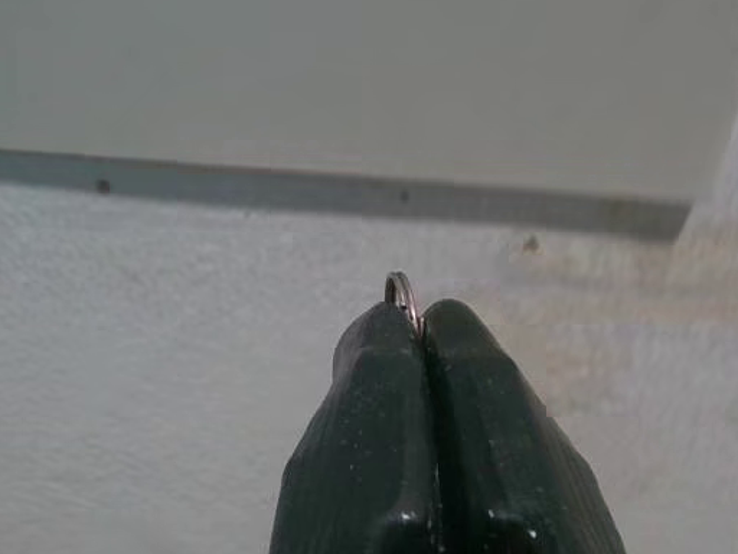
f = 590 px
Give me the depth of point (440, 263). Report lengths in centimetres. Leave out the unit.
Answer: 14.2
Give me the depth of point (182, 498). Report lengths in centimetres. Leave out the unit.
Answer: 19.5
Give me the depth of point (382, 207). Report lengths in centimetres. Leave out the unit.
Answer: 13.8
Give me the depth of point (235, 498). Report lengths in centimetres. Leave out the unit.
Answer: 19.1
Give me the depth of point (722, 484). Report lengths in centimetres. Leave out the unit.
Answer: 15.8
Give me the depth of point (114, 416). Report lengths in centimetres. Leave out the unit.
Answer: 18.3
